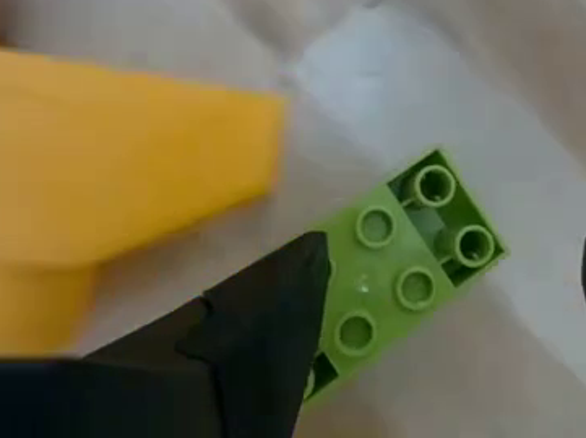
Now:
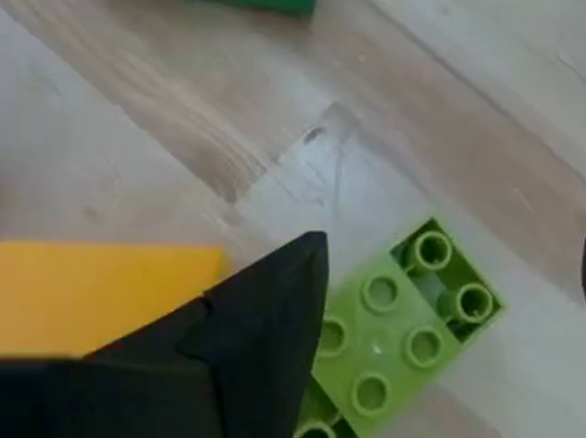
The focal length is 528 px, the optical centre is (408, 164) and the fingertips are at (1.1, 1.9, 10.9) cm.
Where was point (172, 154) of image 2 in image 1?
[224, 4]
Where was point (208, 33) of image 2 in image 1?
out of view
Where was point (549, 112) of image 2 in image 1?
out of view
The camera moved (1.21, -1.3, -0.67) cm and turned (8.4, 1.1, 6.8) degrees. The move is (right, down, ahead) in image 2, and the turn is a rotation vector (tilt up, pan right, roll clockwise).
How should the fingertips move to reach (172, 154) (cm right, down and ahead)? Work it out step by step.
Match in image 1: (224, 4)
Lens distortion: small
Corrected for the turn = (224, 4) rotated by (-8.4, -1.1, -6.8) degrees = (205, 107)
Disparity in y = 107 - 154 = -47 px
Pixels from centre = 107 - 164 = -57 px
Depth = (focal length * move down - pixels from centre * move ahead) / disparity = (528 * (-1.3) - (-57) * (-0.67)) / (-47) = (-686.4 - 38.19) / (-47) = -724.59 / (-47) = 15.4 cm
Right of the camera = (x - centre x) * depth / focal length = (172 - 408) * 15.4 / 528 = -6.9 cm
Down from the camera = (y - centre y) * depth / focal length = (154 - 164) * 15.4 / 528 = -0.3 cm
From the fingertips = (right, down, depth) - fingertips = (-6.9, -0.3, 15.4) - (1.1, 1.9, 10.9) = (-8.0, -2.2, 4.5) cm
If I closed now, would that point be between the fingertips? no
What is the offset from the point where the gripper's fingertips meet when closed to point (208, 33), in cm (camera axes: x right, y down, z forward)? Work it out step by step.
Match in image 1: out of view, so can't triangulate
Estimated depth ~ 16.0 cm
Right of the camera = (x - centre x) * depth / focal length = (208 - 408) * 16.0 / 528 = -6.1 cm
Down from the camera = (y - centre y) * depth / focal length = (33 - 164) * 16.0 / 528 = -4.0 cm
From the fingertips = (right, down, depth) - fingertips = (-6.1, -4.0, 16.0) - (1.1, 1.9, 10.9) = (-7.2, -5.9, 5.1) cm
If I closed now, would that point be between the fingertips? no
